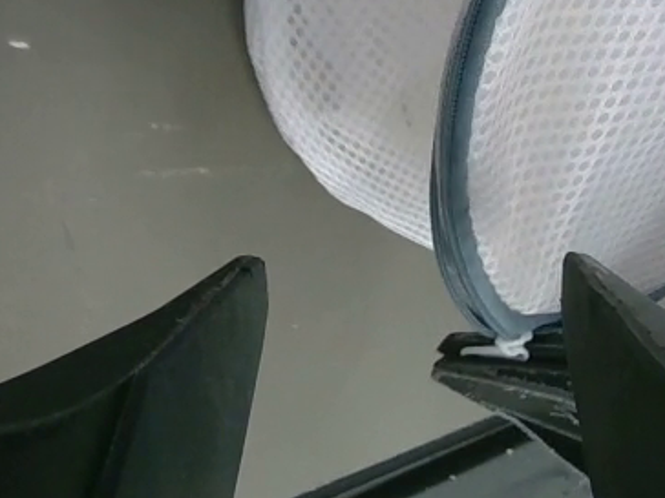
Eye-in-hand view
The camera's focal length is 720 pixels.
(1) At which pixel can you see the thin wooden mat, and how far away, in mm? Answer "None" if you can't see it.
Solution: None
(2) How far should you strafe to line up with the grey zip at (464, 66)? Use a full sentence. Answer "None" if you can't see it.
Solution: With respect to the gripper tips, the lateral displacement of the grey zip at (464, 66) is 10 mm to the right.
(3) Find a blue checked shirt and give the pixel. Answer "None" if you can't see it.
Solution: None
